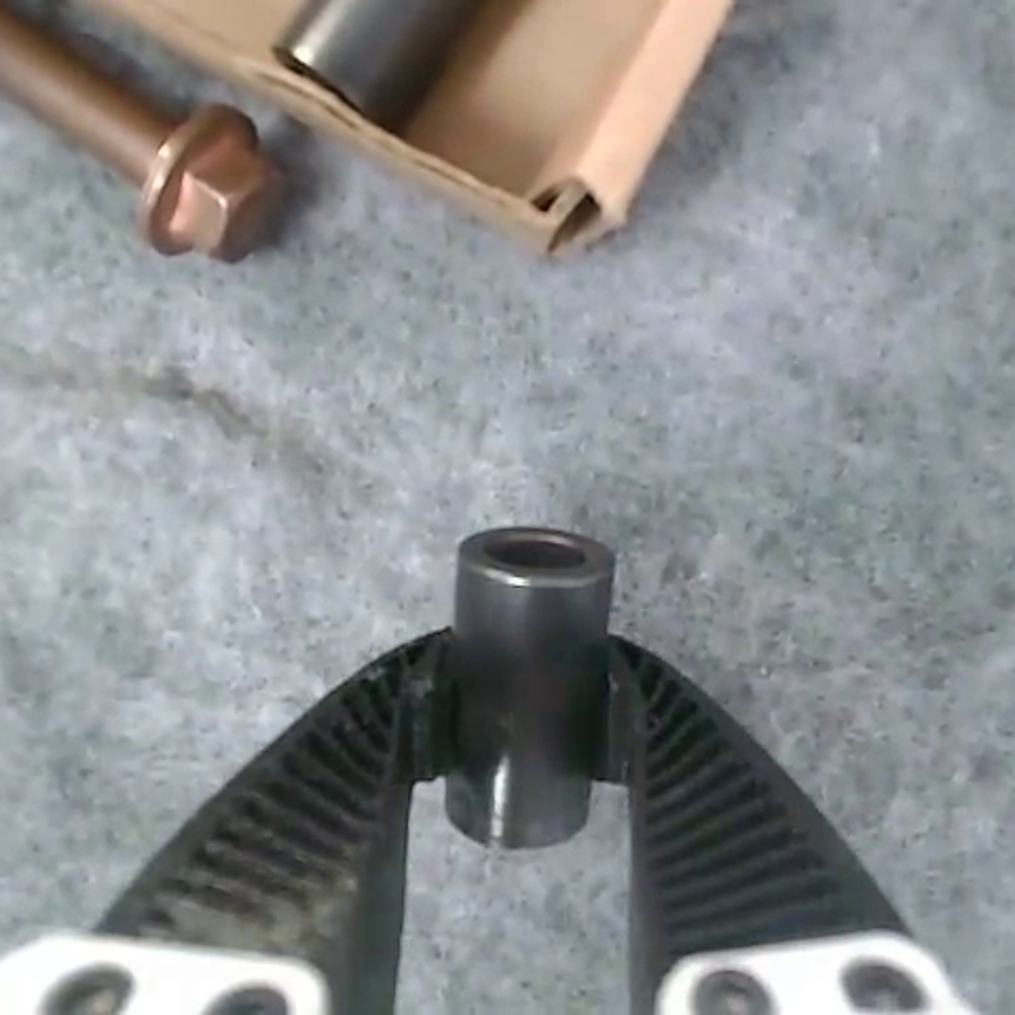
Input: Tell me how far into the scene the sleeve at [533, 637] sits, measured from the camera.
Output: Roughly 11.1 centimetres from the viewpoint.
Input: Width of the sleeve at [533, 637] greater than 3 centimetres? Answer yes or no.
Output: no
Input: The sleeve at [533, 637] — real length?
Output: Somewhere around 3.9 centimetres.
